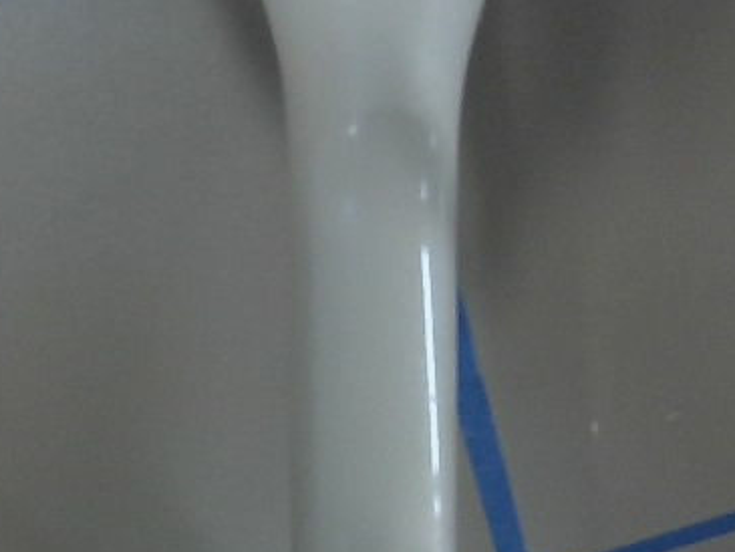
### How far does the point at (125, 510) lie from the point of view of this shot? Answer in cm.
24.7 centimeters

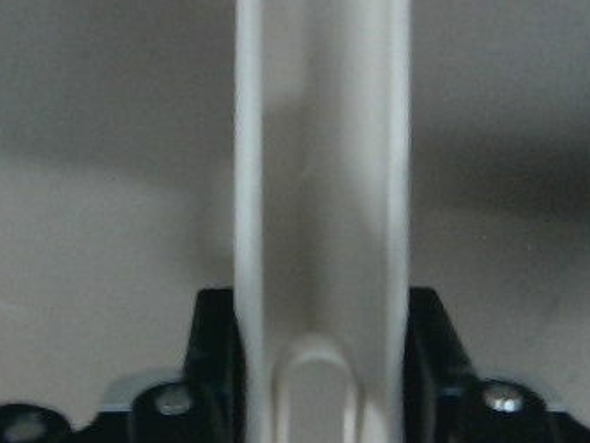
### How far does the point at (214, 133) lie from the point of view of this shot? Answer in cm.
21.6 centimeters

